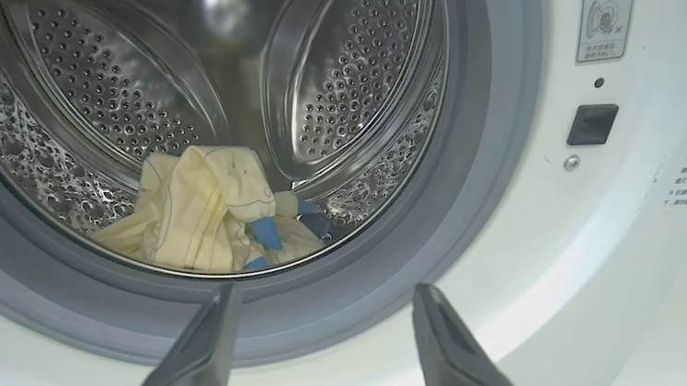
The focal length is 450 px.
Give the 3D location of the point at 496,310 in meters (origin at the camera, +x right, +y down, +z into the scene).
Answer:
(0.098, 0.076, 0.285)

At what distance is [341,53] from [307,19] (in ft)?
0.174

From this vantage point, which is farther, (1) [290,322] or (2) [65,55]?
(2) [65,55]

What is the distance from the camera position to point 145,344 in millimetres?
264

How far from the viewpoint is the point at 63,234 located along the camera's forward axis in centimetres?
28.4

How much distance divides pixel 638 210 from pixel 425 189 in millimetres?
111

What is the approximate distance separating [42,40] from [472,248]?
0.493m

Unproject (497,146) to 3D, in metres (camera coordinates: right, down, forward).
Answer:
(0.074, -0.022, 0.220)

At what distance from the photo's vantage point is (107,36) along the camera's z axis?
488mm

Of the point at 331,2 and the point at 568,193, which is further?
the point at 331,2

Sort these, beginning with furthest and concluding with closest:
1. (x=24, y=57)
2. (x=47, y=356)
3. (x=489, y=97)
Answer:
(x=24, y=57)
(x=47, y=356)
(x=489, y=97)

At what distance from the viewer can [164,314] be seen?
28.4cm

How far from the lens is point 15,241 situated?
240mm

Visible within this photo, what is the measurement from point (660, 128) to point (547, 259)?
0.295 feet

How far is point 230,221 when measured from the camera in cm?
39.5

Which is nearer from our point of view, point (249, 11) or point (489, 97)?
point (489, 97)

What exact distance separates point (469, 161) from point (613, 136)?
7.2 centimetres

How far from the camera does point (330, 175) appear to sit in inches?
23.00

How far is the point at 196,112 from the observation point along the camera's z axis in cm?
54.8

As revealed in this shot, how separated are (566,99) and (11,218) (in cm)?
30.2

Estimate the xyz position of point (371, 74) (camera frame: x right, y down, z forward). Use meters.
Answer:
(0.032, -0.135, 0.532)

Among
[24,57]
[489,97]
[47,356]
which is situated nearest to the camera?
[489,97]

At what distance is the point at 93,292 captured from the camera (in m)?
0.267
